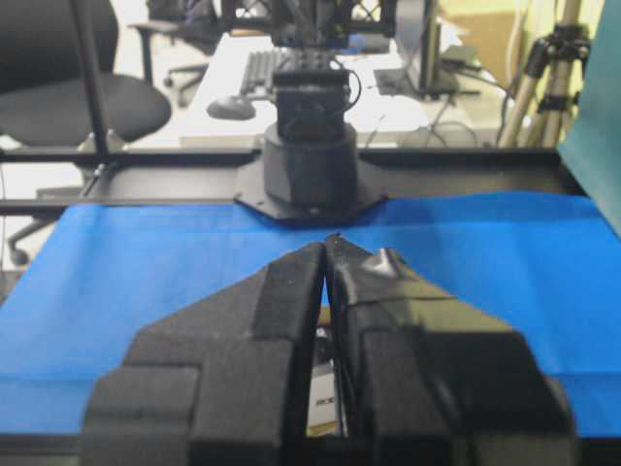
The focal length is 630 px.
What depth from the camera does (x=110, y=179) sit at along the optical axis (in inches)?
35.38

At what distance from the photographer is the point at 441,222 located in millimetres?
782

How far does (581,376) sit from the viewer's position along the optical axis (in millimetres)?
549

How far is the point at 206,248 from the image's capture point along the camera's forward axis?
0.742m

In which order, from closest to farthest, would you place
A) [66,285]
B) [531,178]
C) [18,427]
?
[18,427] < [66,285] < [531,178]

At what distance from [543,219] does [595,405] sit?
32.1cm

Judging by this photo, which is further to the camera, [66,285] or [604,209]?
[604,209]

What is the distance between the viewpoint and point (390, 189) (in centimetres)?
88.1

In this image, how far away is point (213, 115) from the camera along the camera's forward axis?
1424mm

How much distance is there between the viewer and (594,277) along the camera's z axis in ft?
2.232

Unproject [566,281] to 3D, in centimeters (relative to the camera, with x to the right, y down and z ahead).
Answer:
(27.7, 4.2, 67.3)

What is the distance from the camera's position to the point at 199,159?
949 millimetres

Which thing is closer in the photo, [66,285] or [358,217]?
[66,285]

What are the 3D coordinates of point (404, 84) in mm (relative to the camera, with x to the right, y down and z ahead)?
(280, -451, 1813)

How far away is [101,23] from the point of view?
205.9cm

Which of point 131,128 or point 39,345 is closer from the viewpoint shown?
point 39,345

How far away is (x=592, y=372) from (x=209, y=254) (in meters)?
0.416

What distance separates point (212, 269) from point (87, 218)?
20.5cm

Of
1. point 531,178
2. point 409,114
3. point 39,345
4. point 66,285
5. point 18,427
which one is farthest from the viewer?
point 409,114

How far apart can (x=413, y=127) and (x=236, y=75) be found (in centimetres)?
50.5

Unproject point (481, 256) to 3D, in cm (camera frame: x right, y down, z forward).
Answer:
(19.8, 1.7, 71.5)

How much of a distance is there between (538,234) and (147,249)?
1.523 feet

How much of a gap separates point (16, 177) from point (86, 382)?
47.9 centimetres
